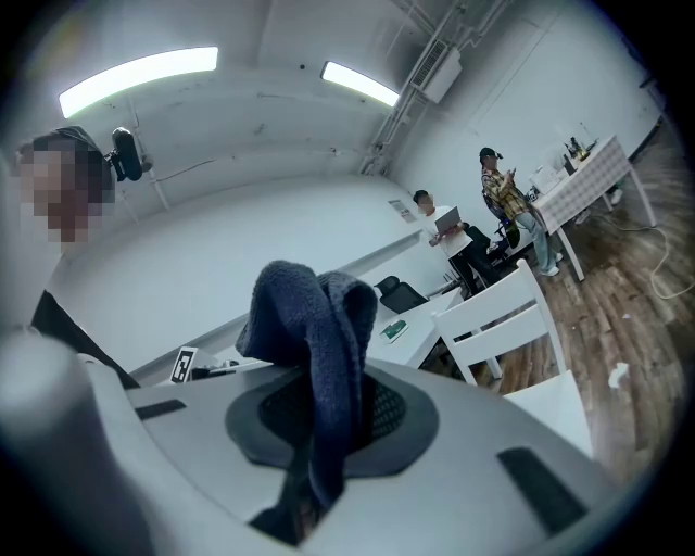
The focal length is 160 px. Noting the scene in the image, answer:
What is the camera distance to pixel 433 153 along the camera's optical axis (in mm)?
2326

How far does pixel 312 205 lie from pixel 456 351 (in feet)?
6.750

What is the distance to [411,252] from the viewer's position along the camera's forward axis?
95.65 inches

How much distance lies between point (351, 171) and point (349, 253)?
1.843 m

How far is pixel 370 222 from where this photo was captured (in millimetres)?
2222

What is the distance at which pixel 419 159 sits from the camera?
101.07 inches

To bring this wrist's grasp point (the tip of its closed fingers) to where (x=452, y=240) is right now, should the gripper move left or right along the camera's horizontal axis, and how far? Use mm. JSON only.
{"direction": "right", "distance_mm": 1212}

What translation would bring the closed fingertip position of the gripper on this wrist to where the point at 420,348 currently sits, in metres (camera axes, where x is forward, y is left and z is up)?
(0.496, -0.325, -0.234)

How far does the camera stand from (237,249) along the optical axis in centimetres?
139.3

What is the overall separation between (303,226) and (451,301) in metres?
1.594

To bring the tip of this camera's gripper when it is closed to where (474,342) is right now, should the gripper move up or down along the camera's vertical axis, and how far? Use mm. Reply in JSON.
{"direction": "down", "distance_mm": 157}

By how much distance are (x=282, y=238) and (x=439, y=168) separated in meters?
2.934

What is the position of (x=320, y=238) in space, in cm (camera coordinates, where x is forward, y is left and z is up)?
(179.2, 24.2, 43.7)

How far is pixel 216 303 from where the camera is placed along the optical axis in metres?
1.137

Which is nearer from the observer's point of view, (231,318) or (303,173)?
(231,318)

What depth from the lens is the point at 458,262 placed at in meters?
1.628

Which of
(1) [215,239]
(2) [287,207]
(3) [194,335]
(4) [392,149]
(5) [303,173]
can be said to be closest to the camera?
(3) [194,335]

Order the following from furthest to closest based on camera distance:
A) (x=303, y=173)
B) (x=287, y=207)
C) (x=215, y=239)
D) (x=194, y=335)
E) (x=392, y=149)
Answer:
(x=392, y=149) > (x=303, y=173) > (x=287, y=207) > (x=215, y=239) > (x=194, y=335)

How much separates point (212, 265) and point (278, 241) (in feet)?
2.196

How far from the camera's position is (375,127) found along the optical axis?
7.159 feet

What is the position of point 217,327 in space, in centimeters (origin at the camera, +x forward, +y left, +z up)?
(105.7, 95.8, -38.3)

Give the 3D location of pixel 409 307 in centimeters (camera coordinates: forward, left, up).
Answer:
(152.1, -65.5, -29.6)

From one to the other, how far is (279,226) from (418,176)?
281.9 centimetres

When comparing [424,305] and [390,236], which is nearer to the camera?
[424,305]

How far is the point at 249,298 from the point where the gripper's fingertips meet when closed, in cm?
139.1

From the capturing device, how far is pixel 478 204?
2.171m

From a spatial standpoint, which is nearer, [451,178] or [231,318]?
[231,318]
